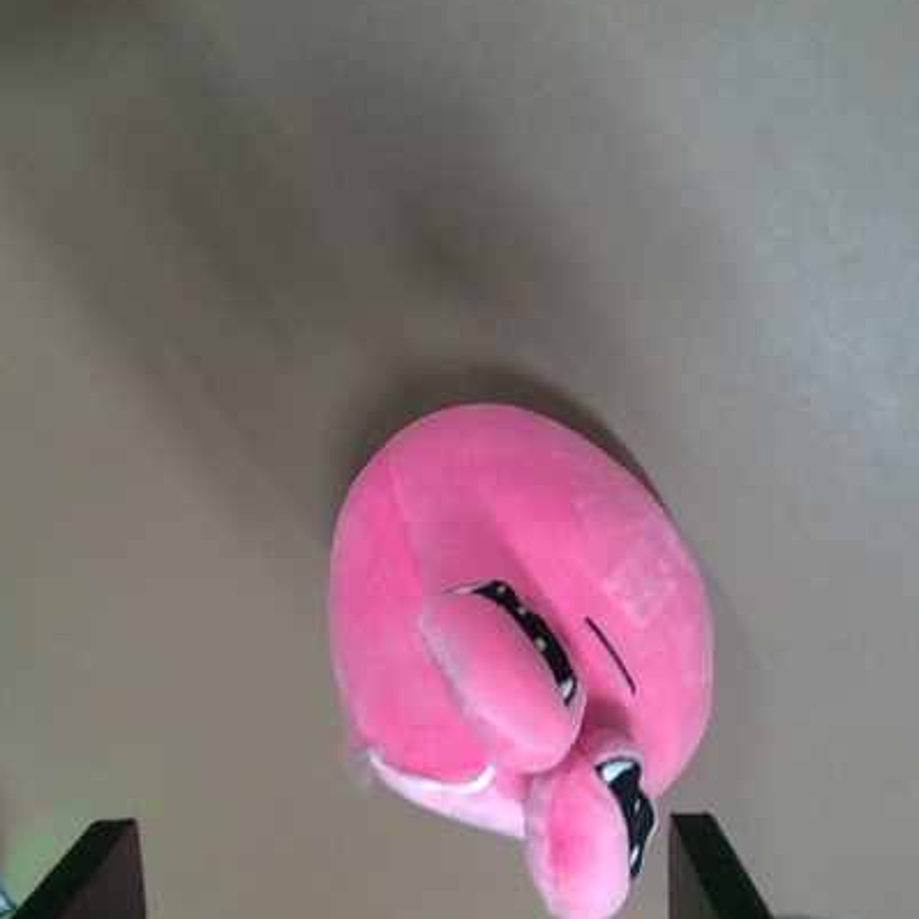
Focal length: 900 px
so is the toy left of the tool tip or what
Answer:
No
